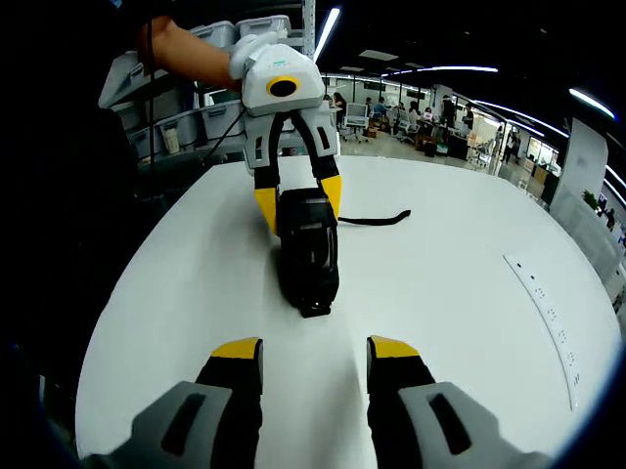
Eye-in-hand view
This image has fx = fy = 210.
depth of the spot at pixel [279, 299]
~18.5 centimetres.
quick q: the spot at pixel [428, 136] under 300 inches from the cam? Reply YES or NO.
YES.
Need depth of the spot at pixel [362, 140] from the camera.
~393.5 centimetres.
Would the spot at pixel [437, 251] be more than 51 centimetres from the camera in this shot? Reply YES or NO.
NO.
